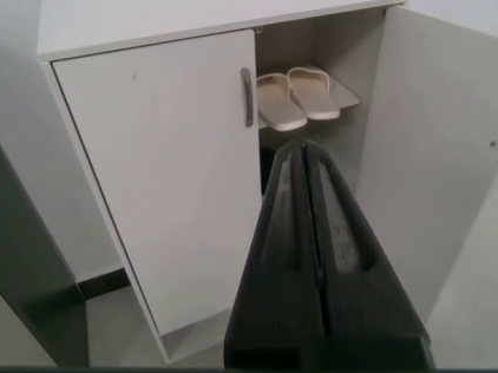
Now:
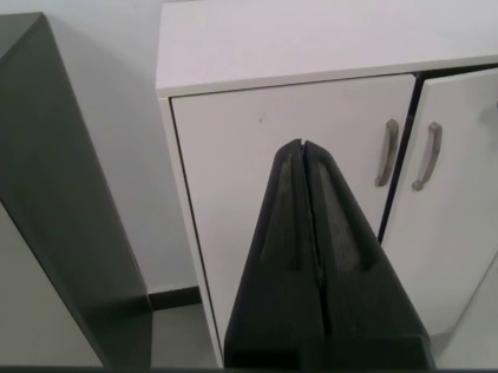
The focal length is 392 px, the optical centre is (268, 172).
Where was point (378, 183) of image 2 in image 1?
[246, 124]
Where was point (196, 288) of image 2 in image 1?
[122, 271]
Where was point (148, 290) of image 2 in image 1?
[76, 279]
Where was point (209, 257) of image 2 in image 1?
[115, 209]
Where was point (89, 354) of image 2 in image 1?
[16, 327]
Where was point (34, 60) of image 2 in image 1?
out of view
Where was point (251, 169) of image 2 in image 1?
[135, 121]
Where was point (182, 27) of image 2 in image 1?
[61, 11]
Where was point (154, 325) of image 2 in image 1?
[87, 313]
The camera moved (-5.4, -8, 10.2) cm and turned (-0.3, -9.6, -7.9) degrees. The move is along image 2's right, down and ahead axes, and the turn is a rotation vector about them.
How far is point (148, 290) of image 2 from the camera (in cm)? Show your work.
In image 1: (76, 279)
Lens distortion: small
Without the rotation = (76, 279) rotated by (0.3, 9.6, 7.9) degrees = (140, 249)
Disparity in y = 249 − 290 = -41 px
Pixels from centre = 249 − 172 = 77 px
Depth = (focal length × move down − pixels from centre × move ahead) ÷ disparity = (392 × (-8) − 77 × 10.2) ÷ (-41) = (-3136 − 785.4) ÷ (-41) = -3921.4 ÷ (-41) = 95.6 cm
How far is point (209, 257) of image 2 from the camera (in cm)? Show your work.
In image 1: (115, 209)
Lens distortion: small
Without the rotation = (115, 209) rotated by (0.3, 9.6, 7.9) degrees = (183, 189)
Disparity in y = 189 − 257 = -68 px
Pixels from centre = 189 − 172 = 17 px
Depth = (focal length × move down − pixels from centre × move ahead) ÷ disparity = (392 × (-8) − 17 × 10.2) ÷ (-68) = (-3136 − 173.4) ÷ (-68) = -3309.4 ÷ (-68) = 48.7 cm
